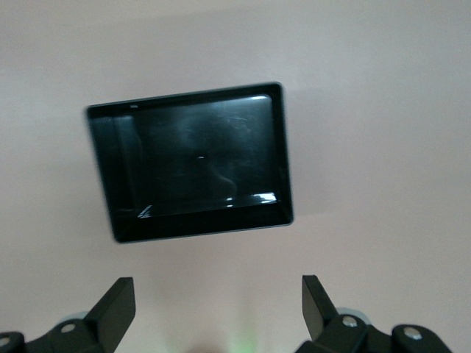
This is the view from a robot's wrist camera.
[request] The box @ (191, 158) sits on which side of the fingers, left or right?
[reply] left
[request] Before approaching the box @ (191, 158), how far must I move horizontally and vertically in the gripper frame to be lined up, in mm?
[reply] left by 76 / up by 51
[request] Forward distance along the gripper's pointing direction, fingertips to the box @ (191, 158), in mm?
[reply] 413
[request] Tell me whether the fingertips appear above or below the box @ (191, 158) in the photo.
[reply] below
